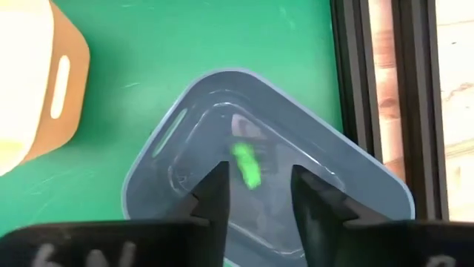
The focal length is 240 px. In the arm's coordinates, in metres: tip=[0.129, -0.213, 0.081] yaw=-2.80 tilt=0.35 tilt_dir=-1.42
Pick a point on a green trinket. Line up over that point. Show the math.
Green trinket: pixel (246, 163)
Going straight down, the gripper lands at: (246, 157)
Gap right in the picture ~ 0.001 m
Gap up in the picture ~ -0.005 m
Picture right, in the arm's axes = (cos(yaw), sin(yaw)) = (cos(-2.80), sin(-2.80)) = (-0.942, -0.335)
Picture up, in the arm's axes = (-sin(yaw), cos(yaw)) = (0.335, -0.942)
Move = gap right * picture right + gap up * picture up = 0.001 * (-0.942, -0.335) + (-0.005) * (0.335, -0.942) = (-0.003, 0.004) m
Goal = tip + move = (0.129, -0.213) + (-0.003, 0.004) = (0.126, -0.209) m
Length of the move = sqrt((-0.003)**2 + 0.004**2) = 0.005 m
Lined up to begin with (within 0.02 m)? 0.005 < 0.02, so yes
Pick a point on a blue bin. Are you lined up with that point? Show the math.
Blue bin: pixel (185, 148)
Going straight down, the gripper lands at: (246, 157)
Gap right in the picture ~ -0.043 m
Gap up in the picture ~ 0.007 m
Picture right, in the arm's axes = (cos(yaw), sin(yaw)) = (cos(-2.80), sin(-2.80)) = (-0.942, -0.335)
Picture up, in the arm's axes = (-sin(yaw), cos(yaw)) = (0.335, -0.942)
Move = gap right * picture right + gap up * picture up = -0.043 * (-0.942, -0.335) + 0.007 * (0.335, -0.942) = (0.043, 0.008) m
Goal = tip + move = (0.129, -0.213) + (0.043, 0.008) = (0.172, -0.205) m
Length of the move = sqrt(0.043**2 + 0.008**2) = 0.044 m
Lined up (within 0.02 m)? 0.044 >= 0.02, so no
